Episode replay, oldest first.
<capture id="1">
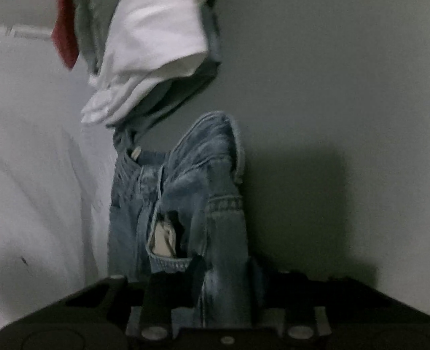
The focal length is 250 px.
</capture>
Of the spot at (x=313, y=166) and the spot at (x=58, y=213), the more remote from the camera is the spot at (x=58, y=213).
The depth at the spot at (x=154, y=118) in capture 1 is 33.2 cm.
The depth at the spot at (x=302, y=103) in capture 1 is 13.3 cm.
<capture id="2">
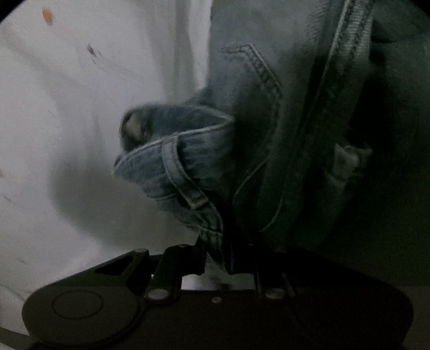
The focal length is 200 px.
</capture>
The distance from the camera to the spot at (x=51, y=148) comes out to 36.8 cm.
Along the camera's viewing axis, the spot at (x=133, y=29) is 29.8 cm out.
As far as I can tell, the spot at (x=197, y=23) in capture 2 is 34.2 cm from the camera.
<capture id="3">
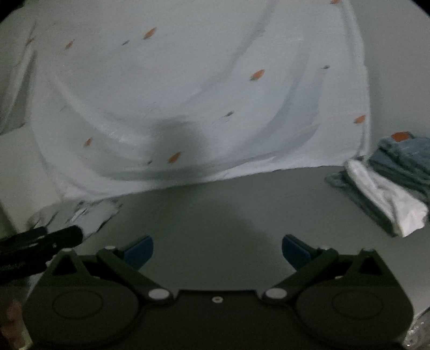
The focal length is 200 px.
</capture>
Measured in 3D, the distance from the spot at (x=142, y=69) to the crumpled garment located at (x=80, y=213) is 69.8 cm.
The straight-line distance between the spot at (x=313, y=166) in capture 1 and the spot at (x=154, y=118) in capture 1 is 25.8 cm.
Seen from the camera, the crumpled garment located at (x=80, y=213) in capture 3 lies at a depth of 79.1 cm.
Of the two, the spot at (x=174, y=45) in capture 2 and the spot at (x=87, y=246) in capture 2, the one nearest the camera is the spot at (x=174, y=45) in capture 2.
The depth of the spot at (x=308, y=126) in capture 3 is 73.9 cm.
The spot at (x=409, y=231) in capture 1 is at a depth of 7.6 cm.
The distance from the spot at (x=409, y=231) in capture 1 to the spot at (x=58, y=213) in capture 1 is 73.5 cm.
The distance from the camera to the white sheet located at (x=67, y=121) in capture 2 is 35.5 cm.
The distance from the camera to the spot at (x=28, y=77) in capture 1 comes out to 48.9 cm.
